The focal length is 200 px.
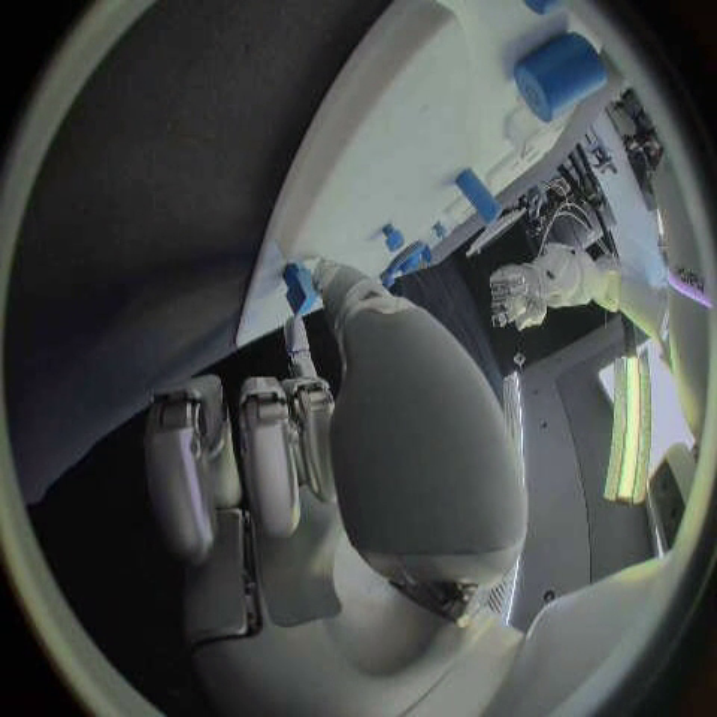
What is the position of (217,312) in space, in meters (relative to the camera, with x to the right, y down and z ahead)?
(-0.091, -0.024, 0.116)

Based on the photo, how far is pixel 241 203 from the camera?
6.8 cm

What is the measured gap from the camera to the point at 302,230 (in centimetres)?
8.0

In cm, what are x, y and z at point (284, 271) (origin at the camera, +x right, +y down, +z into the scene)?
(-4.6, -4.7, 12.5)

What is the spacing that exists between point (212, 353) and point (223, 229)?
4.56 inches

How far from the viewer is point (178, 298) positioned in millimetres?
80

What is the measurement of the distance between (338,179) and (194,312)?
0.101m

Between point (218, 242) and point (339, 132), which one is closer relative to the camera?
point (339, 132)

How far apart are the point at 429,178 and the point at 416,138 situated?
4.5cm

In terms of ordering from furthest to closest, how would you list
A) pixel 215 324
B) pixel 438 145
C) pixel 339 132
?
1. pixel 215 324
2. pixel 438 145
3. pixel 339 132

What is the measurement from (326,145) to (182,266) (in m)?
0.074

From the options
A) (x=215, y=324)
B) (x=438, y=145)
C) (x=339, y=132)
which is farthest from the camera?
(x=215, y=324)

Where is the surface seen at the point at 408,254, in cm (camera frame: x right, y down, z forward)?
(7.7, -11.4, 25.7)

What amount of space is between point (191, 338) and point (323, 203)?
11.6 cm

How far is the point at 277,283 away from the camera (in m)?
0.132

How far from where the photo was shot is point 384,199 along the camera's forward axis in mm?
97

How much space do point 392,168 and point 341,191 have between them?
0.027 m

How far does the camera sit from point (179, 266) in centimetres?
6.7

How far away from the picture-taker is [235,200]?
0.211ft

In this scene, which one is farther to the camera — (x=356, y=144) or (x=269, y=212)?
(x=269, y=212)

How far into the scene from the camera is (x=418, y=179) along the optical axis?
0.097 m

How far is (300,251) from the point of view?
0.304ft

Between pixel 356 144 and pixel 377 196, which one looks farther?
pixel 377 196
